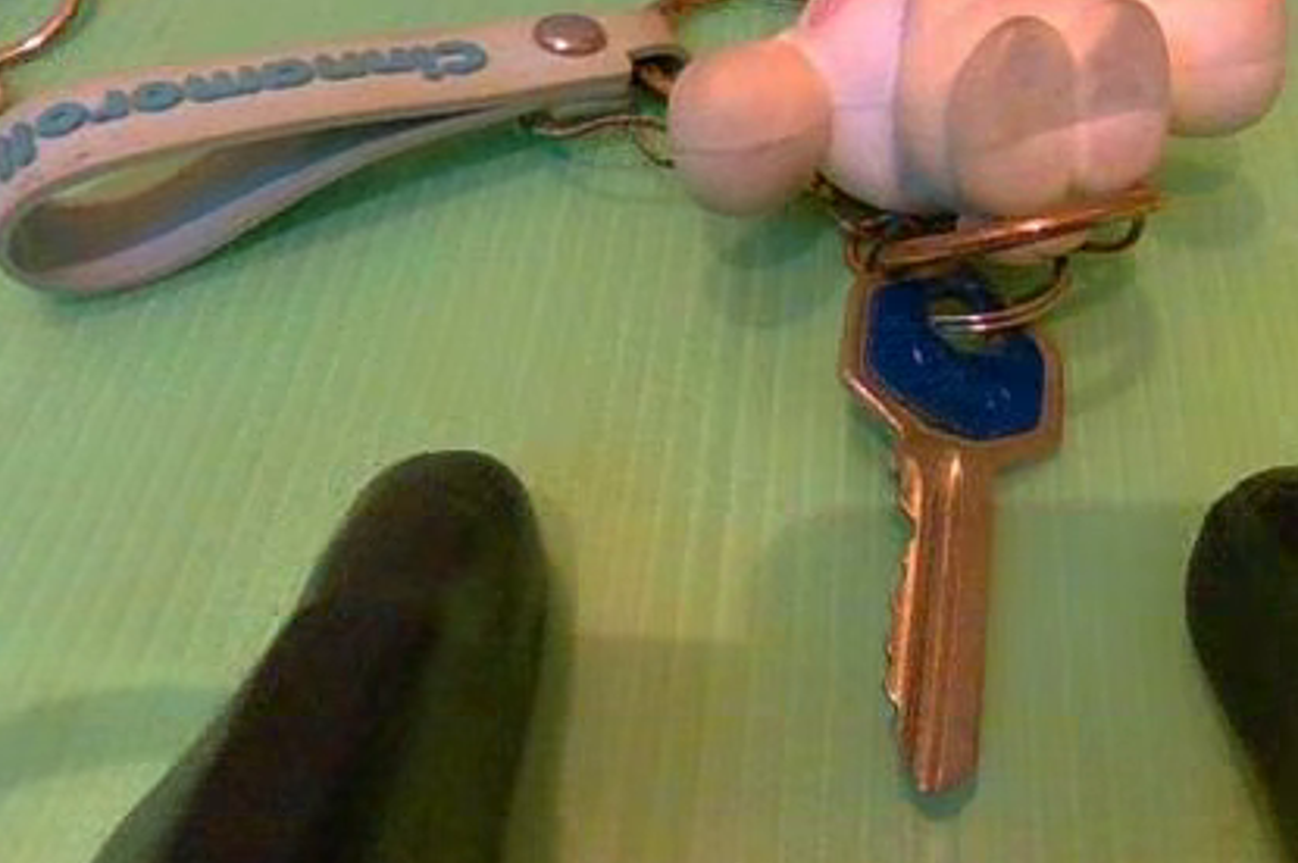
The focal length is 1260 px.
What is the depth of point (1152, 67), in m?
0.100
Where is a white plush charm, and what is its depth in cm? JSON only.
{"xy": [971, 73], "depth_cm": 9.7}
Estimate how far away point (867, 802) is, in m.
0.090
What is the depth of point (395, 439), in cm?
11.1
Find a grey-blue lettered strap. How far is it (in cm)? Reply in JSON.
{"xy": [204, 151], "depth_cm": 12.2}
